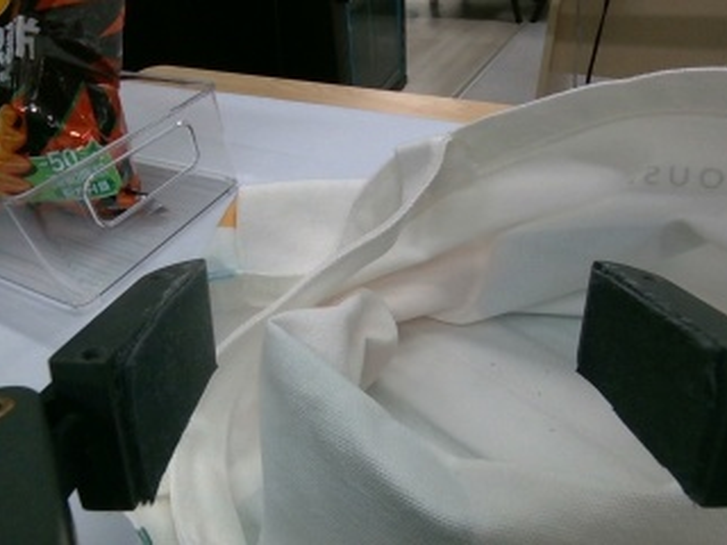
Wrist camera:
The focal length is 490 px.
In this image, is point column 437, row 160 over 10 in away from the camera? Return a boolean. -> false
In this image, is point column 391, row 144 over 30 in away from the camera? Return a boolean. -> false
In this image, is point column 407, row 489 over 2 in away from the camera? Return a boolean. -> true
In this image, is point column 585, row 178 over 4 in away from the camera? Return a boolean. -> true
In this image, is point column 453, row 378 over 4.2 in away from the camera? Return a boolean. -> true
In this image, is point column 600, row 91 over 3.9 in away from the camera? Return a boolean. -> true
